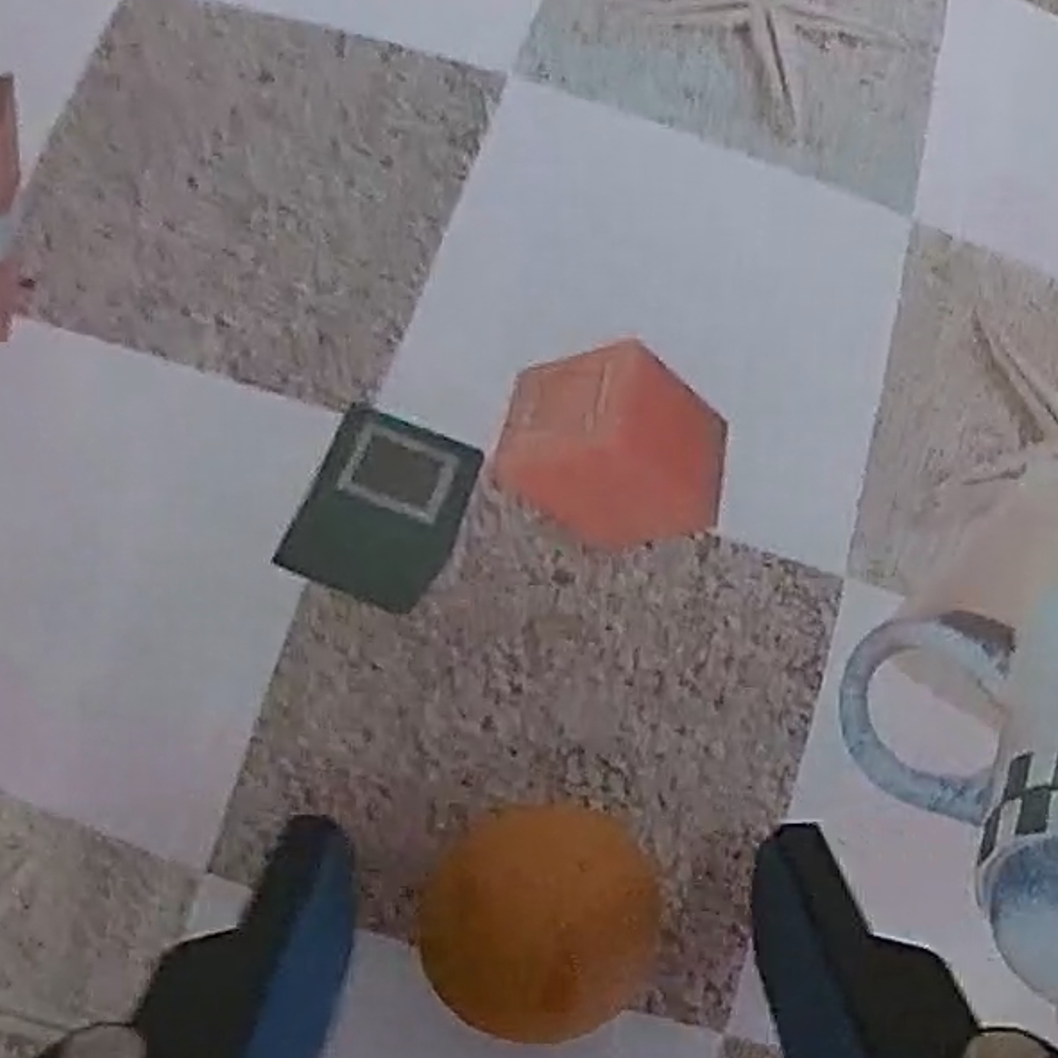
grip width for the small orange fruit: 2.6 cm
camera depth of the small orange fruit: 10.8 cm
